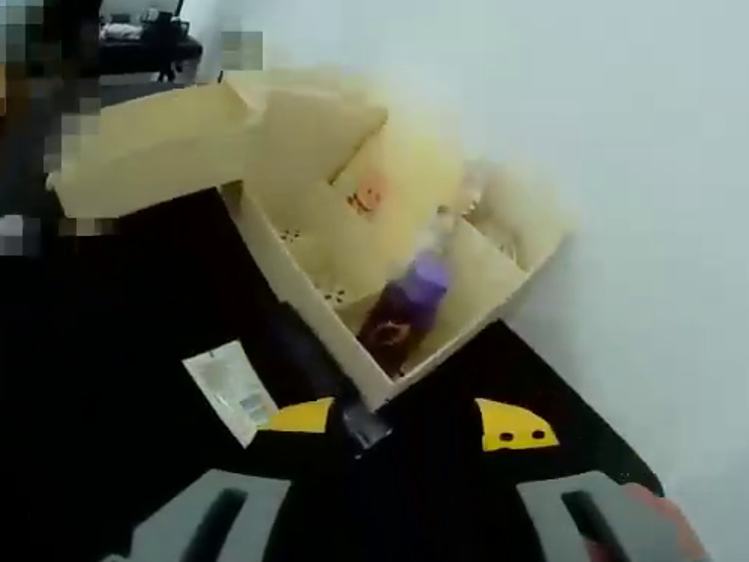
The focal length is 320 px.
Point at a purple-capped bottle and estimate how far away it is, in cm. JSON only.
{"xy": [401, 317], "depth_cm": 18.7}
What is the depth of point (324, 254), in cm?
28.9
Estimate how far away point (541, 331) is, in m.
0.34
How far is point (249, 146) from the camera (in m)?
0.23
